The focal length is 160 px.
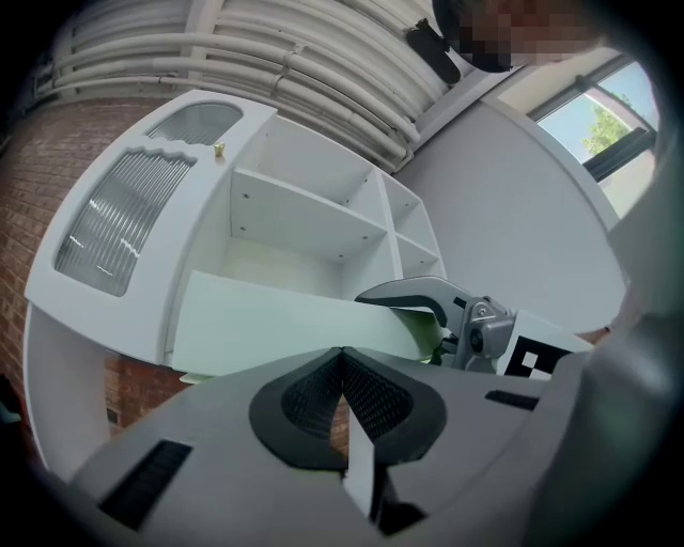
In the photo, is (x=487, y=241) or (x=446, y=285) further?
(x=487, y=241)

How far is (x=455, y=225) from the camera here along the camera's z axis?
83.8cm

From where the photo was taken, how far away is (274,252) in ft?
1.567

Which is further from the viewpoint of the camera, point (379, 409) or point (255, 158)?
point (255, 158)

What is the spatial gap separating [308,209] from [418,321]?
1.015ft

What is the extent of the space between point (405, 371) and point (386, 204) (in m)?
0.495

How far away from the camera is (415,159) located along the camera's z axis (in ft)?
3.933

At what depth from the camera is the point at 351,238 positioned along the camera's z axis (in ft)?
1.484

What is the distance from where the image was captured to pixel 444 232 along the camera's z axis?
897mm

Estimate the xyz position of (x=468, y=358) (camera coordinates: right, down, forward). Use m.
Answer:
(0.099, 0.067, 0.097)

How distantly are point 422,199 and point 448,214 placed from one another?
26.8 centimetres

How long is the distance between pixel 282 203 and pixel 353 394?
0.353m

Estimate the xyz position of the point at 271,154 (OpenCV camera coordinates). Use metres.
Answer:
(-0.248, -0.423, 0.479)

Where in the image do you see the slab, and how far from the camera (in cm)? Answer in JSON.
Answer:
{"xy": [279, 319], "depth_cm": 9.3}

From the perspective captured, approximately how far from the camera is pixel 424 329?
6.24 inches

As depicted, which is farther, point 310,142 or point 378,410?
point 310,142

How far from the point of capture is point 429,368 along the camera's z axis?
0.063 metres

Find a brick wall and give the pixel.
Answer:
(42,140)

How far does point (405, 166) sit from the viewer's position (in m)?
1.283
